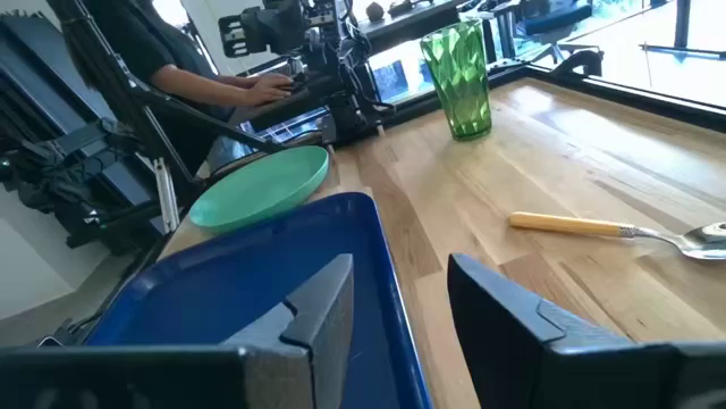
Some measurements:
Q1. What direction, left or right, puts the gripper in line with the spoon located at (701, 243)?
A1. right

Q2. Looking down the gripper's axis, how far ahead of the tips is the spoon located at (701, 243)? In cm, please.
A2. approx. 15.1 cm

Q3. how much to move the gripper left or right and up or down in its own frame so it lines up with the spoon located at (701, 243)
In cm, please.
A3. right: 23.9 cm, down: 6.8 cm

